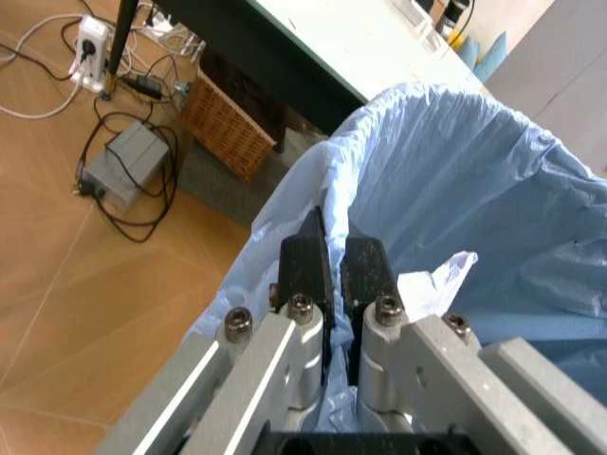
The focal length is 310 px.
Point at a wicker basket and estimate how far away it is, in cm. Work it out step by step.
Pixel: (215, 120)
Opposite edges: (205, 146), (240, 109)
Apparent size = sqrt((240 - 205)^2 + (146 - 109)^2) = 51 px
Physical size: about 17.1 cm
Depth = focal length * physical size / apparent size = 310 * 17.1 / 51 = 103.9 cm
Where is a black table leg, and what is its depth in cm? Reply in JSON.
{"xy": [119, 40], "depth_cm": 93.3}
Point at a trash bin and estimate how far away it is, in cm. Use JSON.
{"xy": [439, 171], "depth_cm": 20.4}
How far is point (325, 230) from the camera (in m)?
0.114
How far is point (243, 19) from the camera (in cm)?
23.1
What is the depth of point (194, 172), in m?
1.064
